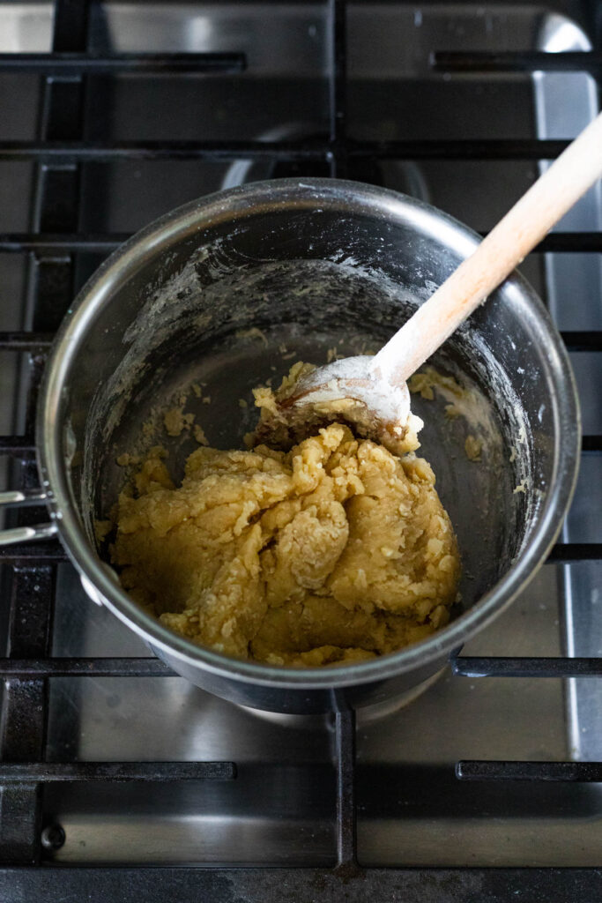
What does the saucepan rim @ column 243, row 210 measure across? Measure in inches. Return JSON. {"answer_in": 7.5}
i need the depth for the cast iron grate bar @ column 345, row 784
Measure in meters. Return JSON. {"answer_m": 0.448}
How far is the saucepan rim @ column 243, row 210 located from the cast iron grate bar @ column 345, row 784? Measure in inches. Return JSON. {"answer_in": 8.5}
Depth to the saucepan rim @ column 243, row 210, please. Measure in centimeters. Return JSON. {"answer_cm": 46.3}
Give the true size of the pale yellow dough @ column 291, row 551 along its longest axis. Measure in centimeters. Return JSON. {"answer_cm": 13.4}
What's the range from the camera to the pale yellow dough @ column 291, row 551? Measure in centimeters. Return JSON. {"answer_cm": 47.5}
